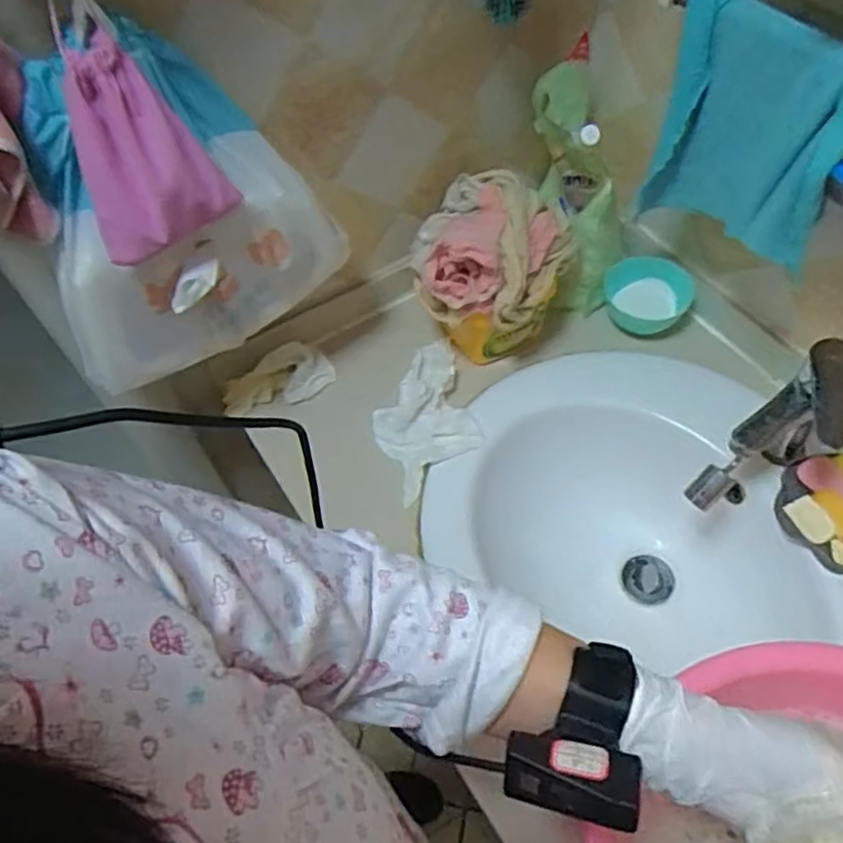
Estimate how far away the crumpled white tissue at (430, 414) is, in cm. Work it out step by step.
Edges: (444, 340), (406, 508)
Physical span ≈ 19.3 cm
Apparent span = √((444 - 406)² + (508 - 340)²) = 172 px
Focal length ≈ 710 px
Distance = focal length · physical span / apparent span = 710 · 19.3 / 172 = 79.7 cm
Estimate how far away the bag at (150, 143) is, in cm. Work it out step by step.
Edges: (62, 46), (173, 245)
Physical span ≈ 16.3 cm
Apparent span = √((173 - 62)² + (245 - 46)²) = 228 px
Distance = focal length · physical span / apparent span = 710 · 16.3 / 228 = 50.8 cm
